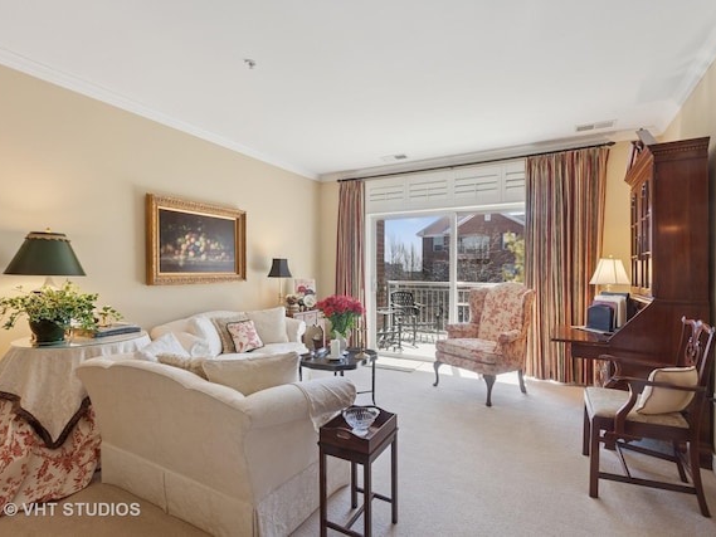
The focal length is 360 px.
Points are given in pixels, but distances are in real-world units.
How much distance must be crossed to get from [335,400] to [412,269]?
3.70m

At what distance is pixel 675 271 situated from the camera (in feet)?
8.06

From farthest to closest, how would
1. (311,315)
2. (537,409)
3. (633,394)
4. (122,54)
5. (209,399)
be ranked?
(311,315) > (537,409) > (122,54) > (633,394) > (209,399)

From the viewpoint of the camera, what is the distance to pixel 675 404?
1.98m

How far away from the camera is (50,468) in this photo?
220 cm

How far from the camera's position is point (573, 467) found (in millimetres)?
2376

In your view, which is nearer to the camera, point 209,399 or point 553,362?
point 209,399

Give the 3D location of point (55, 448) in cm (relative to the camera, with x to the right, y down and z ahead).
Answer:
(-187, 112, 225)

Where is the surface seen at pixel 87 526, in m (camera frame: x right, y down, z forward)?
(-1.39, 1.33, 1.86)

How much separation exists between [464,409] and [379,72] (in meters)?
3.02

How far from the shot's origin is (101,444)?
224 cm

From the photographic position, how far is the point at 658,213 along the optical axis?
252cm

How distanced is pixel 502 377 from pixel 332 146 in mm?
3506

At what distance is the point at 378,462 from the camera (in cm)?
247

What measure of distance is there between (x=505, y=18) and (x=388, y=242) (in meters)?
3.64

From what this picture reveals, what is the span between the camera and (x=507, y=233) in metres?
4.63

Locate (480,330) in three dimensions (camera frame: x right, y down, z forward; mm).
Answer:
(1424, 718, 4154)

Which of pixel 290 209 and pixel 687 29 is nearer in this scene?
pixel 687 29

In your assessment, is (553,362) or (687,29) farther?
(553,362)

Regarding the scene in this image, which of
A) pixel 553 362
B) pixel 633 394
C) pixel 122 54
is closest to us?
pixel 633 394

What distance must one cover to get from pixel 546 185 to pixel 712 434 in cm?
276

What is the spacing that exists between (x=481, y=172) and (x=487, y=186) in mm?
205

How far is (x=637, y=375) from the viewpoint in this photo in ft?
8.31
